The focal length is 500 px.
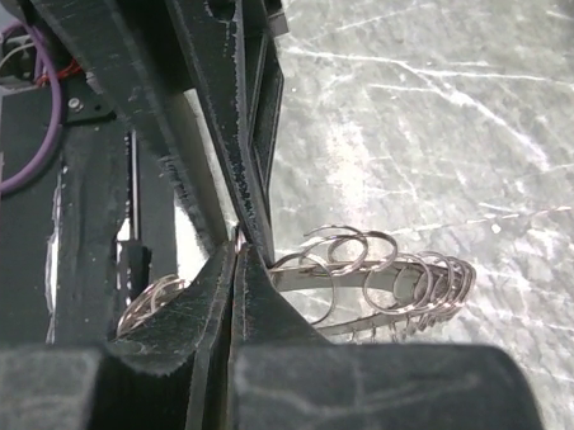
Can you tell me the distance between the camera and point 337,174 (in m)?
0.42

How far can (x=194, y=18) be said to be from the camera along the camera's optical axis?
125 mm

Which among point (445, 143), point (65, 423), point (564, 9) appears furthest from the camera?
point (564, 9)

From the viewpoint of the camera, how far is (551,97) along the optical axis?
0.44 metres

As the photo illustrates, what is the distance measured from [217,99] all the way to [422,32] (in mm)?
395

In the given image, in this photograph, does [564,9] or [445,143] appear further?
[564,9]

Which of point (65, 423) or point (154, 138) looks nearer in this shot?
point (65, 423)

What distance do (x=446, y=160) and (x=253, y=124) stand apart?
0.30 metres

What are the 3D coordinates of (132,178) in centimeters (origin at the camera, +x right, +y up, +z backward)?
(-13.7, 3.3, -43.4)

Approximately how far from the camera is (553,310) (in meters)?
0.38

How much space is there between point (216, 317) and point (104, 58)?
0.08m

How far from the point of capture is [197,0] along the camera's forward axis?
12.3cm

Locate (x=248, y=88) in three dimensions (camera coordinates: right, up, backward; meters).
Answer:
(-0.013, 0.041, -0.158)

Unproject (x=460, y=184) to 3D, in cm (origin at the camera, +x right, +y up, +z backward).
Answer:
(14.1, 2.5, -41.6)

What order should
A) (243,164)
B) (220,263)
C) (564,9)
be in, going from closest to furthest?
(220,263), (243,164), (564,9)

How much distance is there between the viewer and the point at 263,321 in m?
0.09

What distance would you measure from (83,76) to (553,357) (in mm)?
461

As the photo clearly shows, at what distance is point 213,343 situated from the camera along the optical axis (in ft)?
0.26

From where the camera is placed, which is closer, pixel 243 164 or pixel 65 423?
pixel 65 423

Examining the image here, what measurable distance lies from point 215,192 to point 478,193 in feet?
1.03

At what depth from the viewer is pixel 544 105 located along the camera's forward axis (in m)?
0.44

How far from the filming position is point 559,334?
370 mm

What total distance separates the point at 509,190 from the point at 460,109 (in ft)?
0.27
